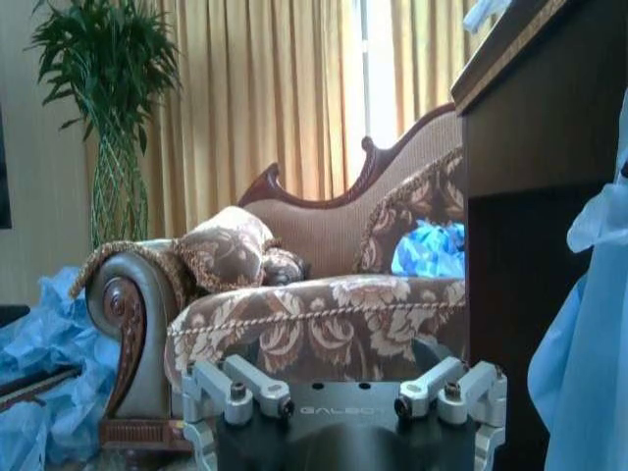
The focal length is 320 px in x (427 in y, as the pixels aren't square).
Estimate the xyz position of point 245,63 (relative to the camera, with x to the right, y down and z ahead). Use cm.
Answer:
(-56.9, -107.0, 253.5)

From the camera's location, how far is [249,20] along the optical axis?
2.514 m

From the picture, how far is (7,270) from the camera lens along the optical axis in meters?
2.079

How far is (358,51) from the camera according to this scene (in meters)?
2.550

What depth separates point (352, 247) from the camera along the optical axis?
1747 millimetres

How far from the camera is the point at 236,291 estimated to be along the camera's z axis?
1118 millimetres

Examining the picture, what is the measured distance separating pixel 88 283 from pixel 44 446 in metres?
0.454

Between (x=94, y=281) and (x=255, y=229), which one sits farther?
(x=255, y=229)

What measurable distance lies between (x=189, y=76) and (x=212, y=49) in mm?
246

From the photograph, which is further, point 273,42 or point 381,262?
point 273,42

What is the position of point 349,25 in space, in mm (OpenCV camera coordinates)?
(251, -1248, 2434)

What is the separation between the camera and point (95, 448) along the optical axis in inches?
48.34

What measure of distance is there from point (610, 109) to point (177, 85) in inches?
110.46

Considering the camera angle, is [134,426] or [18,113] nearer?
[134,426]

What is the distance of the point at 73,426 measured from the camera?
116.6 cm

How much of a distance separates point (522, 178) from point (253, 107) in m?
2.392

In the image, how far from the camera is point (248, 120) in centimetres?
256.8
